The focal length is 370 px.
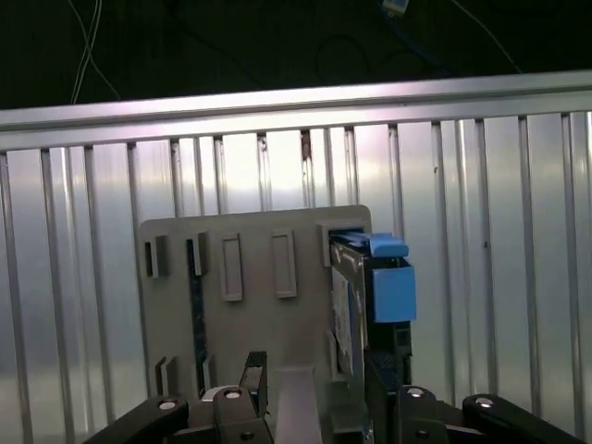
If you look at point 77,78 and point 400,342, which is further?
point 77,78

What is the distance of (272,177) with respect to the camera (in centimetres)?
33.6

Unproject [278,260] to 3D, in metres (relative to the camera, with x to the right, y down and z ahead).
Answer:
(-0.013, 0.030, 0.322)

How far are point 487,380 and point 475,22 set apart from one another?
1201 millimetres

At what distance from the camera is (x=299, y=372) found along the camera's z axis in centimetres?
32.5

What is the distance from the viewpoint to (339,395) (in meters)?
0.329

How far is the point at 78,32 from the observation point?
1.164m

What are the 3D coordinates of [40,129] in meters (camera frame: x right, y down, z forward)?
(-0.237, -0.091, 0.340)

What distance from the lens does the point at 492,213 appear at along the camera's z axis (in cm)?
33.8

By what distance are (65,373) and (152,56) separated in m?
1.094

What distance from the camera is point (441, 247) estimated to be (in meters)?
0.340

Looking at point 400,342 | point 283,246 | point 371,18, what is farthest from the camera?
point 371,18

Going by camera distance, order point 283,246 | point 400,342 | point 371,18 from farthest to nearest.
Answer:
point 371,18 > point 283,246 > point 400,342

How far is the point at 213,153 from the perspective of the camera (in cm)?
33.6

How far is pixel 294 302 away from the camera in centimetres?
32.9

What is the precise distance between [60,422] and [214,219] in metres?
0.240

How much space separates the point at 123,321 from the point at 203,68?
1.022 m

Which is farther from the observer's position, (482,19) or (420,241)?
(482,19)

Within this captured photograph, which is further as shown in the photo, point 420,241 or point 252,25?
point 252,25

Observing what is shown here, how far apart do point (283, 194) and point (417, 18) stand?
1.107 meters

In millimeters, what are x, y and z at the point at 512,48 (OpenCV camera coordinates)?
(698, -565, 1156)

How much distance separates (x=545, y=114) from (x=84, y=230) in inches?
17.28

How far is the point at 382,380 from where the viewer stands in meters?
0.126
